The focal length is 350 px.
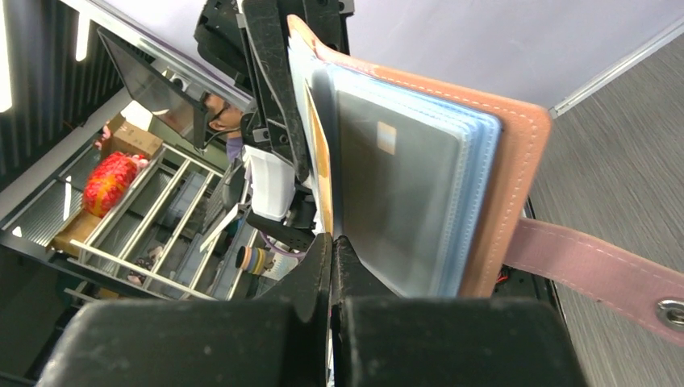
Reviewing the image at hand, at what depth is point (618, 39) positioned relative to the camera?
55.8 centimetres

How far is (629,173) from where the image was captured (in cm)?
42.7

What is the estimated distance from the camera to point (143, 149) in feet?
12.62

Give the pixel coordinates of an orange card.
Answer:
(319, 161)

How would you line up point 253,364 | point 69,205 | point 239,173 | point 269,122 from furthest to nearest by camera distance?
point 69,205, point 239,173, point 269,122, point 253,364

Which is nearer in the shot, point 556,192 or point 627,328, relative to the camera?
point 627,328

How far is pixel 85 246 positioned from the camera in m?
3.25

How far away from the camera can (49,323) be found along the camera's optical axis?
359.7 cm

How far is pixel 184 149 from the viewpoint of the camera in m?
4.13

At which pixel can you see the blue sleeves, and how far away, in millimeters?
(472, 169), 98 millimeters

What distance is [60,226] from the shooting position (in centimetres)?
351.1

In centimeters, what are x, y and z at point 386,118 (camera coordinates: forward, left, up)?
(11.7, -1.7, 2.7)

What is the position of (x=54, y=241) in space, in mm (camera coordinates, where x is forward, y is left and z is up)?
(3300, 2710, -417)

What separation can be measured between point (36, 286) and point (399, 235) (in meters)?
4.77

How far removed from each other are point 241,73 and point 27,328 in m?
4.58

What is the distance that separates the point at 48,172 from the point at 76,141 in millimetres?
440

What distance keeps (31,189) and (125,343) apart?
463.7 cm

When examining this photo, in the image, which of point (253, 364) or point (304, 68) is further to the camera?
point (304, 68)

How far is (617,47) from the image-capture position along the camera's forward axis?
56.7cm
